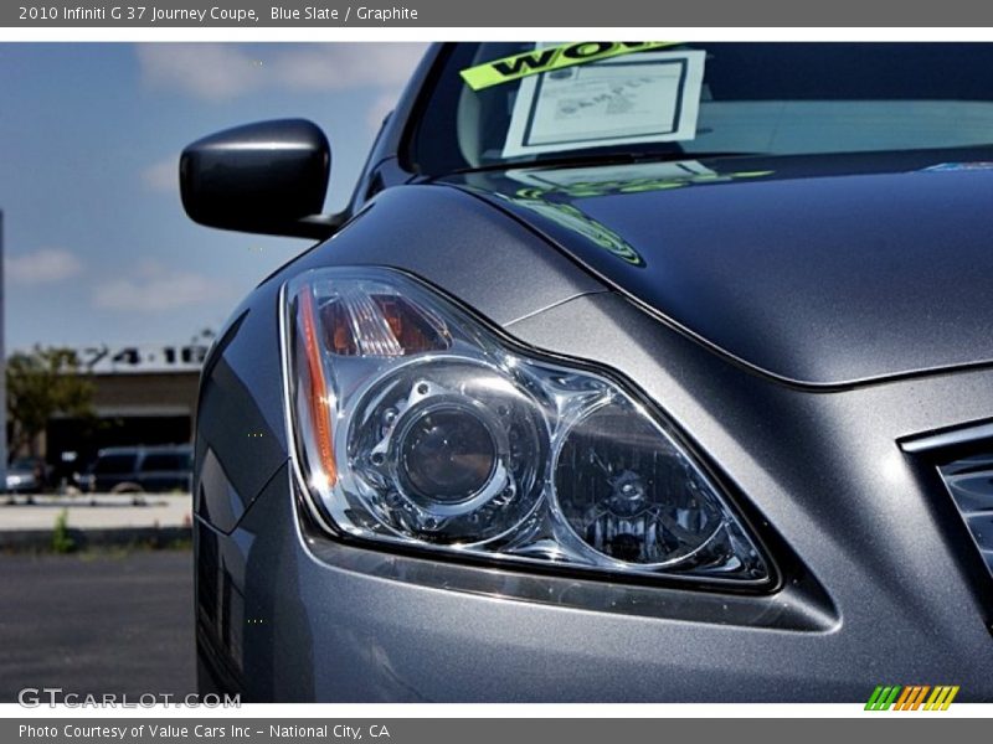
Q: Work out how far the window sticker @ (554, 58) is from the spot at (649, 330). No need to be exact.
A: about 1.0 m
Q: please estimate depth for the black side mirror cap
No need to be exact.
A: about 2.9 m
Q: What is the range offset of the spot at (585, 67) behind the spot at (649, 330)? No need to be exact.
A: about 0.9 m
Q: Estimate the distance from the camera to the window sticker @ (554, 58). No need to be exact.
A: about 3.1 m
